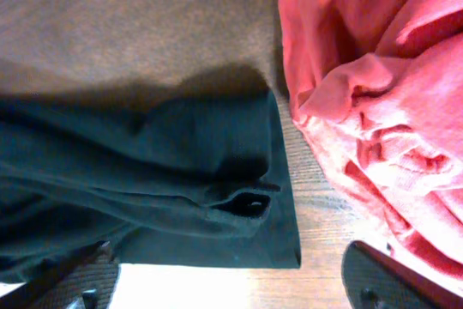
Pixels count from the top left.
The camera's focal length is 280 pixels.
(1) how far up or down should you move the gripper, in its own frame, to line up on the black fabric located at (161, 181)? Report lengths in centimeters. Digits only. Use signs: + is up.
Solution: -2.6
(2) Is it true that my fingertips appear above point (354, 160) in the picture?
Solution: no
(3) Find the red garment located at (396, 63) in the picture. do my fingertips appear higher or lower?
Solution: lower
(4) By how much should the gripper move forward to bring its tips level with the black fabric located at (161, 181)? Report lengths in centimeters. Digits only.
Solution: 9.4
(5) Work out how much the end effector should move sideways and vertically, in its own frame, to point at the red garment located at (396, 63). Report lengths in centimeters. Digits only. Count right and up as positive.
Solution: (4.5, 6.2)
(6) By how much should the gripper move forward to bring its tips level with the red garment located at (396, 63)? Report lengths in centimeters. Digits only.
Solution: 0.5
